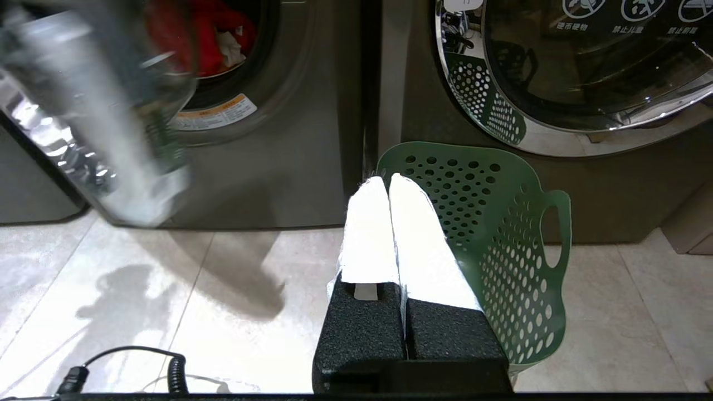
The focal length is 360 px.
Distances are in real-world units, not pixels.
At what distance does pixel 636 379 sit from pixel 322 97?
80.5 centimetres

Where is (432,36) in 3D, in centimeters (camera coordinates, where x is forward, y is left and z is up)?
(52.7, -10.8, 23.7)

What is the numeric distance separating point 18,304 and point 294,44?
85.3 cm

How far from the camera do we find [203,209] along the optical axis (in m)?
0.85

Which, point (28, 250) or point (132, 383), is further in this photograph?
point (28, 250)

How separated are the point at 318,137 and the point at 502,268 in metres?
0.44

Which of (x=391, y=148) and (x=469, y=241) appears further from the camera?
(x=469, y=241)

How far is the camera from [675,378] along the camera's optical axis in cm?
69.5

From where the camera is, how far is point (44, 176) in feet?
2.80

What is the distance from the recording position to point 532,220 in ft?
1.98

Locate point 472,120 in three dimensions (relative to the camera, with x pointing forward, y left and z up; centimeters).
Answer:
(61.6, -19.5, 13.3)

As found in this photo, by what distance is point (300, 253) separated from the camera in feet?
2.90

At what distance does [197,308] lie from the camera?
794mm

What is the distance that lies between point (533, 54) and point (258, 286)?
704mm

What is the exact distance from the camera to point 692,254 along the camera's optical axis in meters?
0.88

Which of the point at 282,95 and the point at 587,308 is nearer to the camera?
the point at 282,95

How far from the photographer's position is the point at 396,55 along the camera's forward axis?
1.855 ft

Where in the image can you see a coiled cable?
[172, 367]
